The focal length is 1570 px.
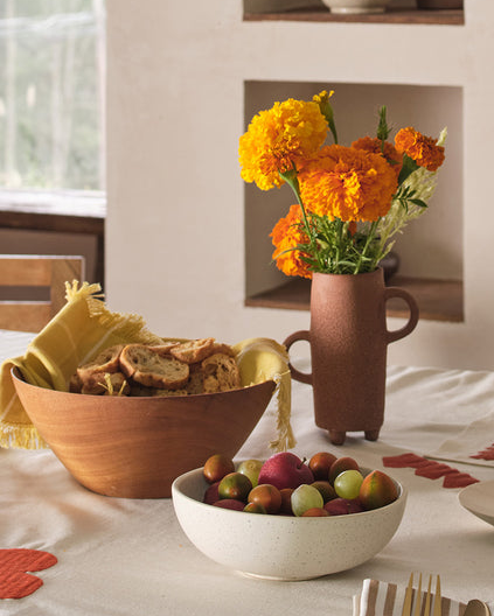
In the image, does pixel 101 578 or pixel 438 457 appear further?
pixel 438 457

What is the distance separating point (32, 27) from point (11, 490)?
110 inches

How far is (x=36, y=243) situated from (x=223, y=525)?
2439 mm

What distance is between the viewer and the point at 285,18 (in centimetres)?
292

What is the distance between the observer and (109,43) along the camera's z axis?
3.07 metres

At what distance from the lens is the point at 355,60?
2885 mm

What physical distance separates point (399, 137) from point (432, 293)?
5.34ft

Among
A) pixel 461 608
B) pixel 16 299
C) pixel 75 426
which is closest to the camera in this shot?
pixel 461 608

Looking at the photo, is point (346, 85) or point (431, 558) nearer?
point (431, 558)

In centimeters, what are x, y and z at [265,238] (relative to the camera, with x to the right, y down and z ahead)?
(4, -14, 313)

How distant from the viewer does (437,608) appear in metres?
1.10

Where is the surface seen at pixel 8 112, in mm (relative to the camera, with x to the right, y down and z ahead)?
(-624, -512, 4104)

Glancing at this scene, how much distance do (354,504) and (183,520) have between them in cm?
13

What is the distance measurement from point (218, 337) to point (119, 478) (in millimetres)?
1668

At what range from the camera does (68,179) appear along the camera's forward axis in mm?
4084

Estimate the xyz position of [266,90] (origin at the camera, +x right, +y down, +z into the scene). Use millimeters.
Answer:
(39, -432, 3098)

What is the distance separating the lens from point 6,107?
411 cm

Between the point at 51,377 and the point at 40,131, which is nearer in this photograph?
the point at 51,377

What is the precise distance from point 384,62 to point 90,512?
1675mm

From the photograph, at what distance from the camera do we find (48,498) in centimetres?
141

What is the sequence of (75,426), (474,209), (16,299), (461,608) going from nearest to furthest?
(461,608) < (75,426) < (474,209) < (16,299)

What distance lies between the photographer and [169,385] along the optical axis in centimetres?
140

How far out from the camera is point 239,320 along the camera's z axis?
3.05 metres
